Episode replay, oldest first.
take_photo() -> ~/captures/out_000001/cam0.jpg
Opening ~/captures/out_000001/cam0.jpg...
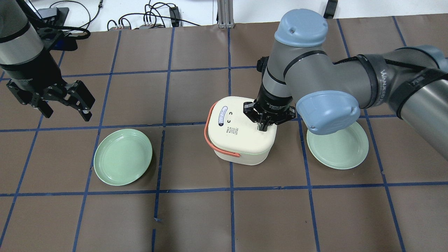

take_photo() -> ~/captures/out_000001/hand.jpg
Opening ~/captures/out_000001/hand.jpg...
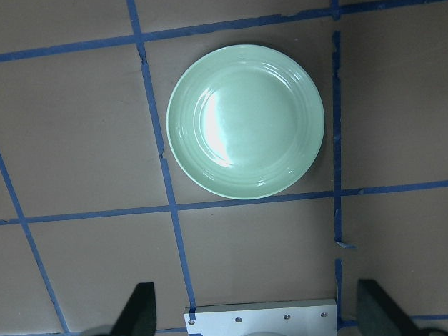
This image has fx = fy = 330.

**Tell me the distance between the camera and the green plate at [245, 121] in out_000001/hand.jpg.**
Maybe 438 mm.

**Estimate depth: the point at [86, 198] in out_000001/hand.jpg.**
501 mm, roughly.

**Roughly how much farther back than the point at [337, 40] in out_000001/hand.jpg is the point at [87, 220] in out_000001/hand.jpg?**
The point at [87, 220] in out_000001/hand.jpg sits 119 mm further back.

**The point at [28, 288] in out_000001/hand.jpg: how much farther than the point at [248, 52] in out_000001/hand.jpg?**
Estimated 172 mm.

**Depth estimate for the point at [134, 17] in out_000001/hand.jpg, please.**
Looks like 403 mm.

